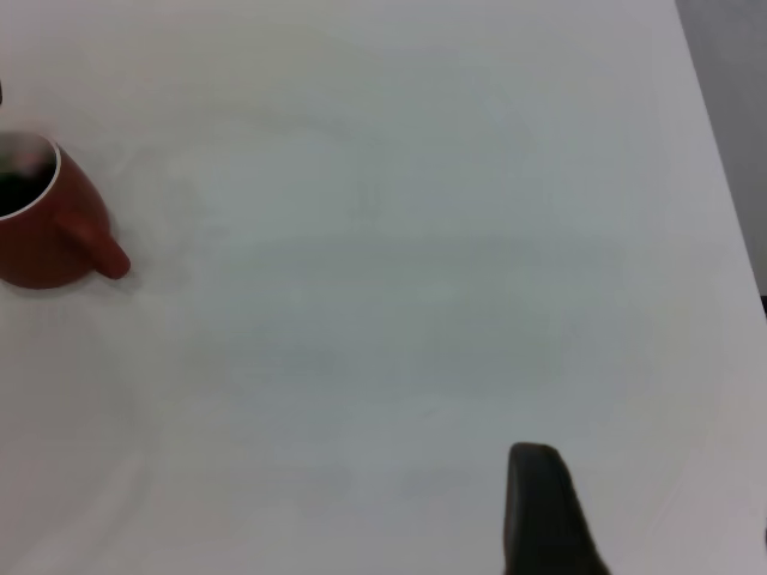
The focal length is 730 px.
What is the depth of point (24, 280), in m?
0.519
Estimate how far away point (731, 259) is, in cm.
55.2
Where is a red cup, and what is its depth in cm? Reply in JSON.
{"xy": [48, 240], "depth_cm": 48.9}
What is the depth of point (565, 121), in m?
0.619
